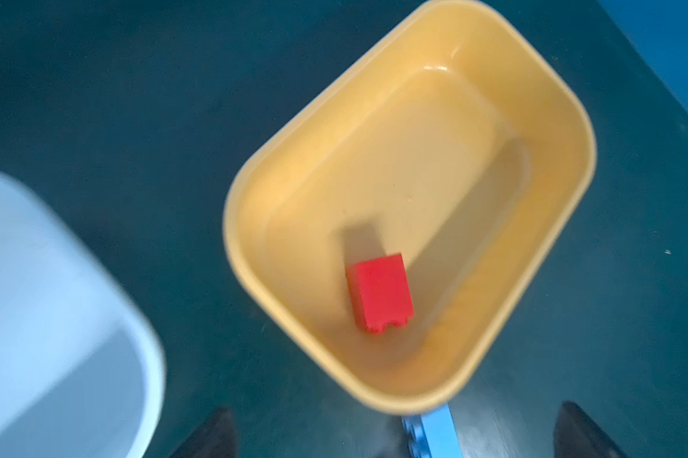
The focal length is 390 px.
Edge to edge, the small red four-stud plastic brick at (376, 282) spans 4 cm.
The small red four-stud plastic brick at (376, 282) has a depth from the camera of 24 cm.
